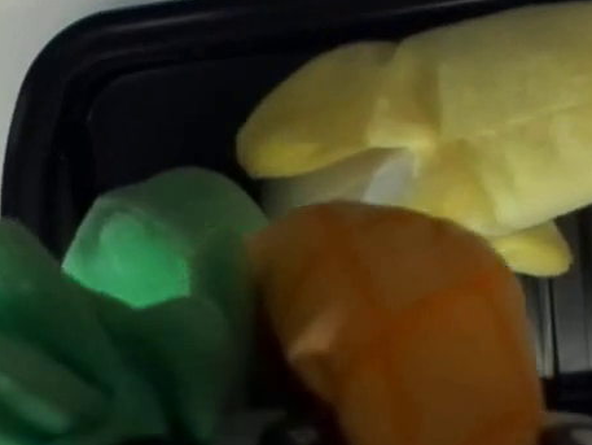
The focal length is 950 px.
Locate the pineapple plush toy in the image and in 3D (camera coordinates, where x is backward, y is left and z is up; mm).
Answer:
[411,309], at (-140, -16, -13)

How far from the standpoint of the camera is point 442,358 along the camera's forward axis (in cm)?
13.5

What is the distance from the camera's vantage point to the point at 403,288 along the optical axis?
0.143 m

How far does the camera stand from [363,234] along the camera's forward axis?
15.4cm

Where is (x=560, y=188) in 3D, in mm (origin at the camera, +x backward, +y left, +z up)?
(-261, -69, 8)

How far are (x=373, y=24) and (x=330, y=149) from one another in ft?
0.140

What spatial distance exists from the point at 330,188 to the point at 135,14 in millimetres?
80

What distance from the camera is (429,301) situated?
14.2cm

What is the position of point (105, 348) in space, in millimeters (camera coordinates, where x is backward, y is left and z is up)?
(-143, 29, -19)

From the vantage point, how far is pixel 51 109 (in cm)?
28.8

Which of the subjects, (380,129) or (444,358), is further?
(380,129)

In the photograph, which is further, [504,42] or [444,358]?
[504,42]

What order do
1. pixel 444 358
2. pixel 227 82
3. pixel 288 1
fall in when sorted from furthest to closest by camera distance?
pixel 227 82 → pixel 288 1 → pixel 444 358

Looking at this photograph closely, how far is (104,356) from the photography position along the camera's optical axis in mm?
142

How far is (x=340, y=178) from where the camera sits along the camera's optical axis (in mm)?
267

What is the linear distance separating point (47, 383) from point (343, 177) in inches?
5.70

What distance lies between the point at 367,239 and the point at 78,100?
6.68 inches

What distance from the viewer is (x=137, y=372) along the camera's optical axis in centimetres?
14.3
